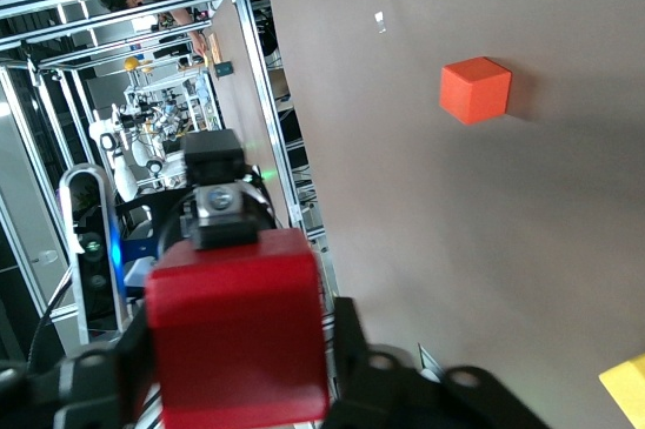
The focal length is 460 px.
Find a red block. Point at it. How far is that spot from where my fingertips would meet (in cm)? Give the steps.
Where the fingertips would meet: pixel (253, 319), depth ≈ 16.4 cm
Red block: pixel (234, 313), depth ≈ 13.5 cm
Ahead = object depth − fingertip depth = 13.5 − 16.4 = -2.9 cm
Right of the fingertips ≈ -0.4 cm
Down from the fingertips ≈ -1.2 cm
Straight-line distance = √(ahead² + right² + down²) = √((-2.9)² + (-0.4)² + (-1.2)²) = 3.2 cm
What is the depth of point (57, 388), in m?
0.110
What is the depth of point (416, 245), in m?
0.802
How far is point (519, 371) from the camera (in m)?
0.590
